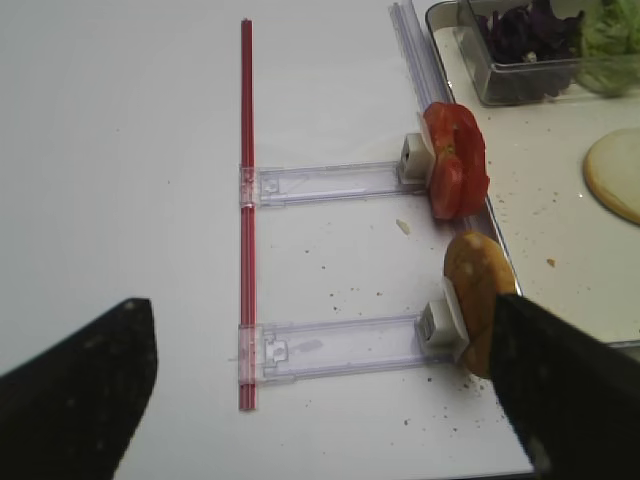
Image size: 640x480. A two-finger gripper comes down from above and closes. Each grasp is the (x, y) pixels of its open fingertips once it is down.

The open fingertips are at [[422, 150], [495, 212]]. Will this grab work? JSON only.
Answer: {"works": false, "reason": "finger_hits_object"}

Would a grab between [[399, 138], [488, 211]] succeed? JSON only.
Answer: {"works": true}

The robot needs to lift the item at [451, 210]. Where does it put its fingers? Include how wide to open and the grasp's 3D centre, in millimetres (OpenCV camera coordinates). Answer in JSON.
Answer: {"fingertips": [[386, 161], [489, 140]], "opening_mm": 84, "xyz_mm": [91, -51, 380]}

